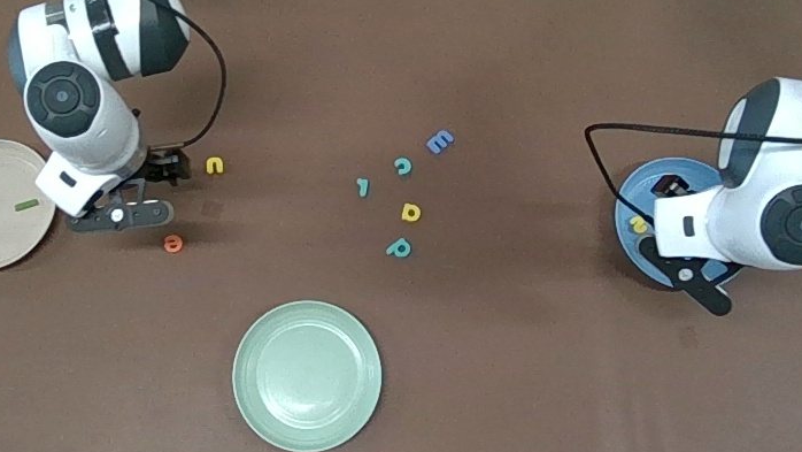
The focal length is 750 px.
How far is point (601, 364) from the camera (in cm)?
103.2
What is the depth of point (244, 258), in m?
1.085
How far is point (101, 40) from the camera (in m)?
0.753
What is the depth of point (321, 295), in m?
1.067
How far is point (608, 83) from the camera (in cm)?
117.0
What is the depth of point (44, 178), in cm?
84.1
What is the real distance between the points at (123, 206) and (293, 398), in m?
0.355
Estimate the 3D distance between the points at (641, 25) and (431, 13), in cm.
33.8
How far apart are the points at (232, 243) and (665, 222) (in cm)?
57.9
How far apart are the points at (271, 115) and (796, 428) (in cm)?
85.4
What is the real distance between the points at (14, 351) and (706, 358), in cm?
95.8
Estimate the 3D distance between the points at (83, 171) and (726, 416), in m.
0.890
